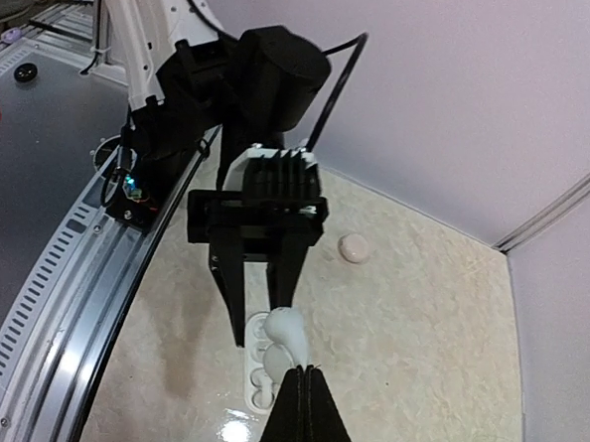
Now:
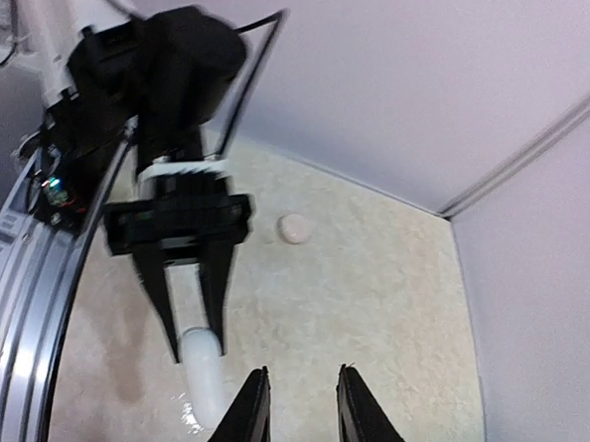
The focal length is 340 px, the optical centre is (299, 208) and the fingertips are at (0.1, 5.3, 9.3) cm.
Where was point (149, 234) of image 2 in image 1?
[230, 220]
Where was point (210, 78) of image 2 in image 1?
[297, 88]
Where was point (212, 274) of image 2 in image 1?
[284, 266]
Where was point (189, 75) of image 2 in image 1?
[278, 84]
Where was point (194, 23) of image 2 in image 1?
[282, 40]
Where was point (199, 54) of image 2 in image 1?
[287, 65]
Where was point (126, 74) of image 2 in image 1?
[216, 84]
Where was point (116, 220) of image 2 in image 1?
[201, 205]
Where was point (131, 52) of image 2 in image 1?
[219, 67]
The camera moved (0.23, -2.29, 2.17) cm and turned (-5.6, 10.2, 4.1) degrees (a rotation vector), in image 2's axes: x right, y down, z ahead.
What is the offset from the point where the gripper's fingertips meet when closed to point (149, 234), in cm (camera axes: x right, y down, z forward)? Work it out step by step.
In image 1: (230, 220)
Lens distortion: small
With the camera's turn undone = (230, 220) rotated by (5.6, -10.2, -4.1) degrees = (164, 194)
Shift in y = 194 − 234 = -40 px
Pixels from centre = 194 − 208 = -14 px
Depth = (focal length × move down − pixels from centre × move ahead) / shift = (340 × (-2.29) − (-14) × 2.17) / (-40) = (-778.6 − (-30.38)) / (-40) = -748.22 / (-40) = 18.7 cm
Right of the camera ≈ -8.9 cm
Down from the camera ≈ 1.6 cm
From the fingertips = (right, down, depth) − fingertips = (-8.9, 1.6, 18.7) − (0.1, 5.3, 9.3) = (-9.0, -3.7, 9.4) cm
Between the fingers? no
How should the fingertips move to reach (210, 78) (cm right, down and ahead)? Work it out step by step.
In image 1: (297, 88)
Lens distortion: too large to triangulate
Depth ≈ 18.9 cm
Right of the camera ≈ -5.4 cm
Down from the camera ≈ -7.8 cm
From the fingertips = (right, down, depth) − fingertips = (-5.4, -7.8, 18.9) − (0.1, 5.3, 9.3) = (-5.5, -13.1, 9.6) cm
Between the fingers? no
